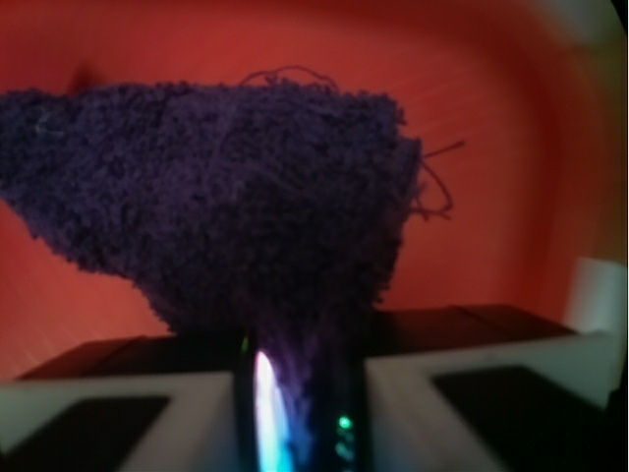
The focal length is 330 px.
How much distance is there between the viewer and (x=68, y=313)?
97 millimetres

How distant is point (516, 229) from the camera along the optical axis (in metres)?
0.103

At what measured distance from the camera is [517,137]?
103 mm

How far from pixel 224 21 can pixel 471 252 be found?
0.105 m

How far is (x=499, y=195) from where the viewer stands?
10.3 cm

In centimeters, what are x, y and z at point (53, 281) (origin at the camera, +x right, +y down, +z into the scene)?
(-7.7, 1.3, 9.7)

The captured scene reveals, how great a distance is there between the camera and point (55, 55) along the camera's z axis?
9.0 centimetres

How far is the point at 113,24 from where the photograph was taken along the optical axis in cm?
9.1

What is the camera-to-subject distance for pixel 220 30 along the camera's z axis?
0.094 m

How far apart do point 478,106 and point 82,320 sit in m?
0.143

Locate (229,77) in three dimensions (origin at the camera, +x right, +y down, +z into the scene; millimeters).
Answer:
(-21, -49, 95)

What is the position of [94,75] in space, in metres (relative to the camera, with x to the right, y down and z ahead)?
(-0.061, -0.049, 0.091)

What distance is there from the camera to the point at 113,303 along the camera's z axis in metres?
0.098

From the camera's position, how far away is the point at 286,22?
95 mm
